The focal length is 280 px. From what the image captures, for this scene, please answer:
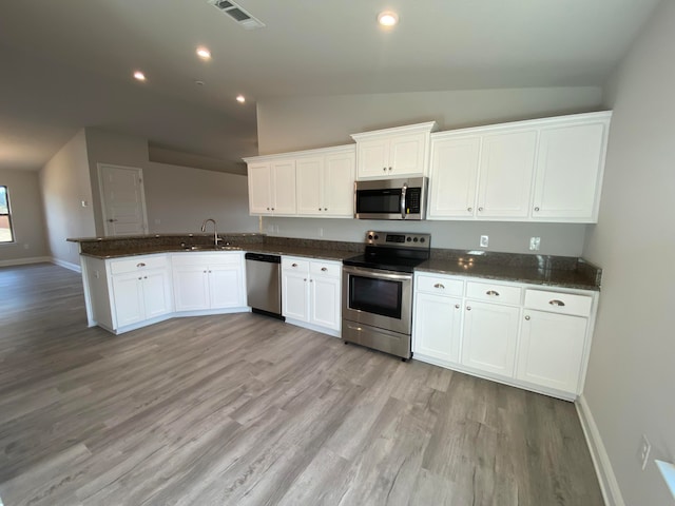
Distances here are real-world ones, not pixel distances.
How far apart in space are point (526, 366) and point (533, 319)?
1.32 feet

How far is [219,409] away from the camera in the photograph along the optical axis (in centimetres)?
210

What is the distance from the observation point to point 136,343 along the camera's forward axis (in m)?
3.12

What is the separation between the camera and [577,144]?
7.19 feet

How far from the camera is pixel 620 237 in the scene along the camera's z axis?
69.6 inches

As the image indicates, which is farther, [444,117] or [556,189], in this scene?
[444,117]

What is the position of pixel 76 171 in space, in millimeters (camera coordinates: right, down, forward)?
(-5702, -1785, 6066)

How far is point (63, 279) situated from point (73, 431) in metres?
5.95

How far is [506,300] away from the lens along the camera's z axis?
2307mm

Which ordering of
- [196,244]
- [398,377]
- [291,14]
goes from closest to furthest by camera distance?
[291,14]
[398,377]
[196,244]

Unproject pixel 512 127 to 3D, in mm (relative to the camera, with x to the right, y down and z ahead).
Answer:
(1505, -1087, 2395)

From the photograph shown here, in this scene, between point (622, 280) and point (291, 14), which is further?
point (291, 14)

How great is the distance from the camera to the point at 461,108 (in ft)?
9.39

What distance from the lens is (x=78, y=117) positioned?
205 inches

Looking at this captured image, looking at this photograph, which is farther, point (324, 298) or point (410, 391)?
point (324, 298)

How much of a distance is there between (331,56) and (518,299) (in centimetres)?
268

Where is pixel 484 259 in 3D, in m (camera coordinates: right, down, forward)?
(1.51, 0.07, 2.85)

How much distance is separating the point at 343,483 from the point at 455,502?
586mm

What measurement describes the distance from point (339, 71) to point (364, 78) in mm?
280

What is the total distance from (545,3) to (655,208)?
1279mm

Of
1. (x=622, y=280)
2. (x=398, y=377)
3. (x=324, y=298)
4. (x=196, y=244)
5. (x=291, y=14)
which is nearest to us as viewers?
(x=622, y=280)

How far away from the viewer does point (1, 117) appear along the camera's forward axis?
15.9 ft

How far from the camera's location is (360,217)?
10.5 ft
